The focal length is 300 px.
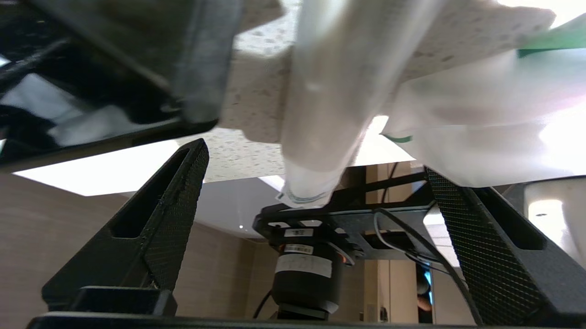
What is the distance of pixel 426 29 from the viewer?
0.294 feet

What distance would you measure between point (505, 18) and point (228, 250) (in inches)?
84.25

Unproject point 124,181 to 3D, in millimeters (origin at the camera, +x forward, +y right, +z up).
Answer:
(254, -145, -13)

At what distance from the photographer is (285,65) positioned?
0.353 feet

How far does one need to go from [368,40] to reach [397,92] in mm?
29

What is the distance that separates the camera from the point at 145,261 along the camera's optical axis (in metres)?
0.069

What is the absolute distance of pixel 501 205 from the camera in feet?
0.284

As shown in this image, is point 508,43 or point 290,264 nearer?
point 508,43

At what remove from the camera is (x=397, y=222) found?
0.298m

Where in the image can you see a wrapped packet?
(329,87)

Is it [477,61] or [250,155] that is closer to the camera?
[477,61]

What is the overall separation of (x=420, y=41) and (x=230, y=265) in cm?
216.7

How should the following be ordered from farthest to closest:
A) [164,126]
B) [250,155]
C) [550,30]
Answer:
[250,155] > [550,30] > [164,126]

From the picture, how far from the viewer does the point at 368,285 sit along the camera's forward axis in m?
1.040

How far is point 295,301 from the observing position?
35.5cm

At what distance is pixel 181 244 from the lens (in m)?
0.093

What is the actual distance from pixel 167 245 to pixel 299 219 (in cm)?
29.6

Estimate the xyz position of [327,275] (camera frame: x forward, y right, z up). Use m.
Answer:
(0.359, 0.043, -0.133)
